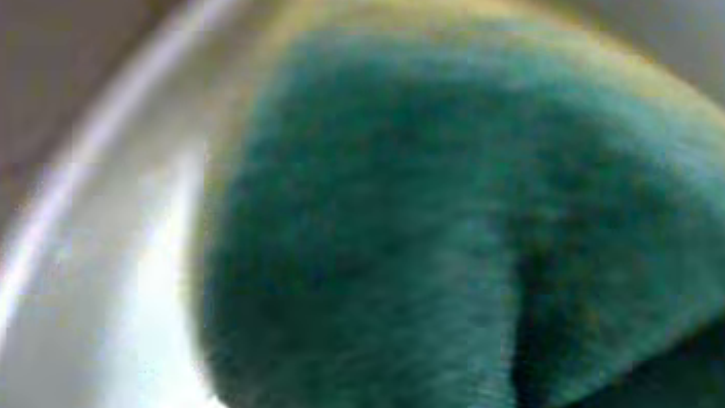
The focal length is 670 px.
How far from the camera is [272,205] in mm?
89

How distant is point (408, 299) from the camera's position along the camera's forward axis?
0.089 metres

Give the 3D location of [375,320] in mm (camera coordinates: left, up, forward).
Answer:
(-2, -16, 90)

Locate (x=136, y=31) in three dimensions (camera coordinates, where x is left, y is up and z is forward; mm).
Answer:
(23, 17, 75)

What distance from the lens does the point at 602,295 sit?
8.9 cm

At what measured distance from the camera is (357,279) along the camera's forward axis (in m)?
0.090

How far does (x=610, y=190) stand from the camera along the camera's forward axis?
0.088m

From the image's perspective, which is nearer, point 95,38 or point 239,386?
point 95,38

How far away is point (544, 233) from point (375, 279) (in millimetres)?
24

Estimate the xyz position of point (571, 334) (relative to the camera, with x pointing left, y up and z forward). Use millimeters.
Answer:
(-29, -18, 89)

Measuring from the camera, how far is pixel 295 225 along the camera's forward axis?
0.295ft

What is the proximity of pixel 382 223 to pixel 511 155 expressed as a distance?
19 mm

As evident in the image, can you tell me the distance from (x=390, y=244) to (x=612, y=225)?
3.1 centimetres

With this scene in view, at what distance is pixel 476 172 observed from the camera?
0.088 meters

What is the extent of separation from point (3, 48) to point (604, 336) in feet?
0.257

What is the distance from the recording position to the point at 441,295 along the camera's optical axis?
8.8 centimetres

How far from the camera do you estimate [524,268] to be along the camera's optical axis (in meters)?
0.089

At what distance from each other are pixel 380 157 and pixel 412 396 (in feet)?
0.103
